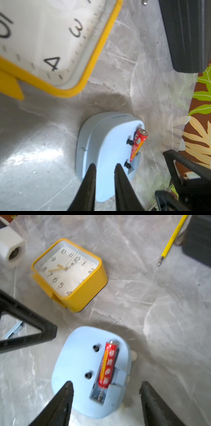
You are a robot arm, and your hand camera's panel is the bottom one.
Looking through the camera, the yellow square clock seen at [70, 275] is about 227mm away.
The yellow square clock seen at [70, 275] is roughly 106mm across.
A string stretched from the yellow square clock seen at [70, 275] to the red battery seen at [107, 364] would measure 173mm.
From where the picture was taken, the red battery seen at [107, 364] is about 130mm away.
